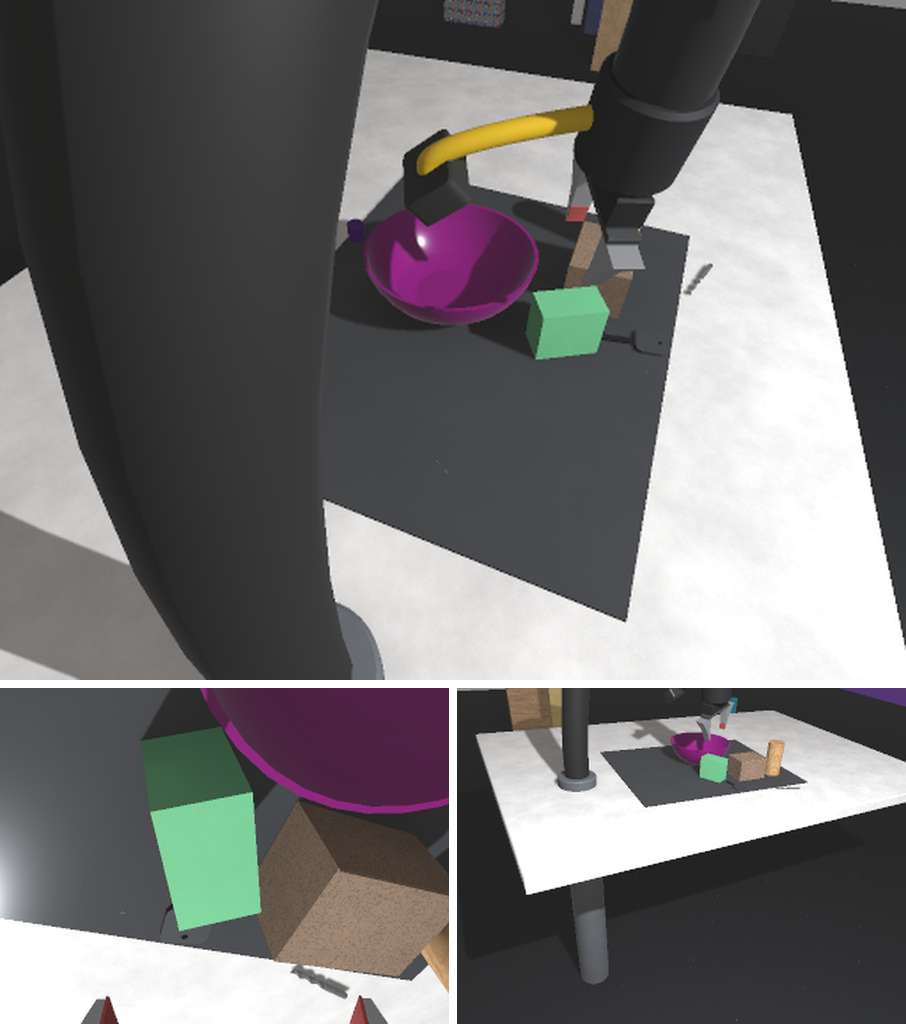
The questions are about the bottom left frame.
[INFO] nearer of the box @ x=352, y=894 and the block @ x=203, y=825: the block
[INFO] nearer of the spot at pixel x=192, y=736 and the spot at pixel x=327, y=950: the spot at pixel x=192, y=736
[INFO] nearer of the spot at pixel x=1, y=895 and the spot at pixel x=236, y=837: the spot at pixel x=236, y=837
